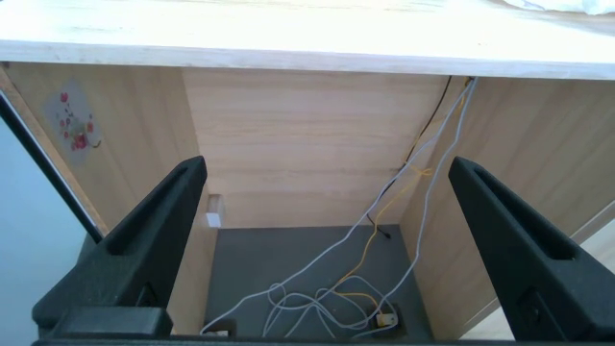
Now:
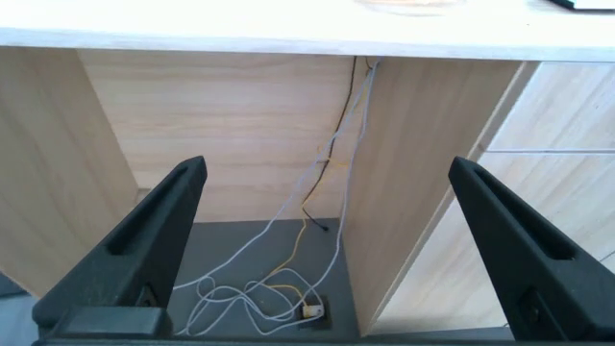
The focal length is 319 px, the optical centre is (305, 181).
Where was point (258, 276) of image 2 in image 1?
[327, 283]
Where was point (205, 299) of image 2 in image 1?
[278, 306]
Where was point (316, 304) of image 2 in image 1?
[389, 312]
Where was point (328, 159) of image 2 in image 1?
[403, 166]
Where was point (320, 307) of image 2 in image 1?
[393, 315]
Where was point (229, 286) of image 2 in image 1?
[299, 294]
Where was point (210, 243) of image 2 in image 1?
[276, 250]
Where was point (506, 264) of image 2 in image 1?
on the gripper
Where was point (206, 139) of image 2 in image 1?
[286, 146]
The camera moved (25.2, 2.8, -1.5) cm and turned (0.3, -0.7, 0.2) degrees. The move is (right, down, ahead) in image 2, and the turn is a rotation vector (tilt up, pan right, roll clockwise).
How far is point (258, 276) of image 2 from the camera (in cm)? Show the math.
In image 1: (327, 283)
Lens distortion: small
Corrected for the turn = (327, 283) rotated by (-0.3, 0.7, -0.2) degrees = (331, 285)
Shift in x = 331 - 258 = 73 px
Pixels from centre = 331 - 305 = 26 px
Depth = (focal length * move right - pixels from centre * move ahead) / shift = (319 * 25.2 - 26 * (-1.5)) / 73 = (8038.8 - (-39)) / 73 = 8077.8 / 73 = 110.7 cm
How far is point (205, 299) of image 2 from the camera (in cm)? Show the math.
In image 1: (278, 306)
Lens distortion: small
Corrected for the turn = (278, 306) rotated by (-0.3, 0.7, -0.2) degrees = (282, 308)
Shift in x = 282 - 205 = 77 px
Pixels from centre = 282 - 305 = -23 px
Depth = (focal length * move right - pixels from centre * move ahead) / shift = (319 * 25.2 - (-23) * (-1.5)) / 77 = (8038.8 - 34.5) / 77 = 8004.3 / 77 = 104.0 cm
